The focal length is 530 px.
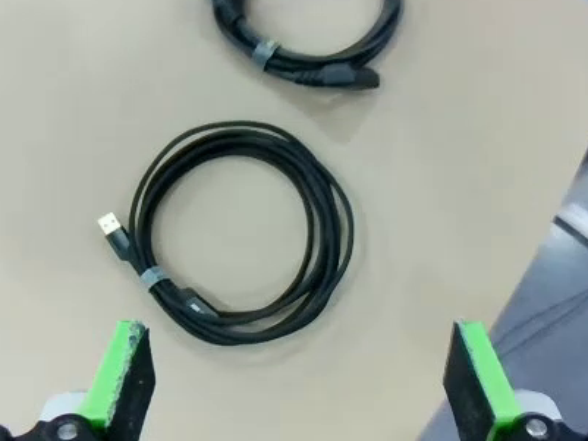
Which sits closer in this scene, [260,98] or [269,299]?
[269,299]

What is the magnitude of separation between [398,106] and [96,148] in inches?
9.09

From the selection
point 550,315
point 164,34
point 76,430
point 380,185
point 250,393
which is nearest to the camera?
point 76,430

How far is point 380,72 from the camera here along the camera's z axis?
15.27 inches

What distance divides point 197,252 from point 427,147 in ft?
0.599

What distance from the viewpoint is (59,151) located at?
384mm

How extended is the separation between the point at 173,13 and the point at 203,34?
0.112 feet

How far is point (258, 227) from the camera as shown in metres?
0.371

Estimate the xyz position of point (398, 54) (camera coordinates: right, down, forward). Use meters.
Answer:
(0.081, -0.127, 0.390)

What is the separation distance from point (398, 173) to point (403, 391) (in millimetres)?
154

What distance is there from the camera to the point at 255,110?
385mm

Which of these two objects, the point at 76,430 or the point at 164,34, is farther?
the point at 164,34

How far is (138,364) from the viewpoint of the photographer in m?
0.122

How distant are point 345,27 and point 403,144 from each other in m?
0.105

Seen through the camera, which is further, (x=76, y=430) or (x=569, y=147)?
(x=569, y=147)

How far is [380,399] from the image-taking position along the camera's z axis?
0.348 m

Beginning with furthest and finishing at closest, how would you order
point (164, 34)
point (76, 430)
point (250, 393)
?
point (164, 34) > point (250, 393) > point (76, 430)

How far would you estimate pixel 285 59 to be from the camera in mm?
374

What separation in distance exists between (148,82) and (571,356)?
1.198 m

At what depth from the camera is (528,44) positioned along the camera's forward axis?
1.278ft

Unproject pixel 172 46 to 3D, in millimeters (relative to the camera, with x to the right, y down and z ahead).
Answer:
(-96, -138, 398)

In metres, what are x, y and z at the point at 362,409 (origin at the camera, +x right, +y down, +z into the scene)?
(0.048, 0.130, 0.347)

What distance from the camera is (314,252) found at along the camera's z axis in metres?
0.365
